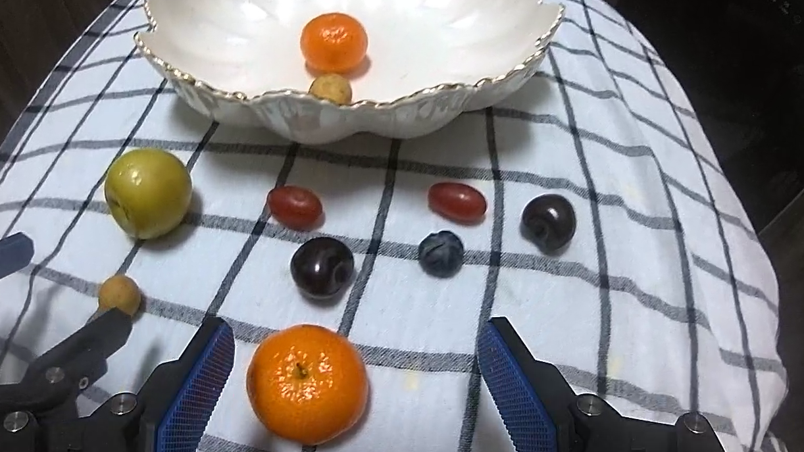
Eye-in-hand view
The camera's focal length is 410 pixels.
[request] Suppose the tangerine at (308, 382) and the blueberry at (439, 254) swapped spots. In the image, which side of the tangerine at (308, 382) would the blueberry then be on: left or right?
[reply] Left
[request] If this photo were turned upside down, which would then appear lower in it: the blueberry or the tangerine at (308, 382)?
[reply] The blueberry
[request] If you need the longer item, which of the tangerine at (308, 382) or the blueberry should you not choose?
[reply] The blueberry
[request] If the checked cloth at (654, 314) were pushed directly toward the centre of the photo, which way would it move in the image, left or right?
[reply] Left
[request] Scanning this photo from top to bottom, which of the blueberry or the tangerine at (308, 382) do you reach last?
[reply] The tangerine
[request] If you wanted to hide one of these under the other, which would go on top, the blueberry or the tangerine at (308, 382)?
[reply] The tangerine
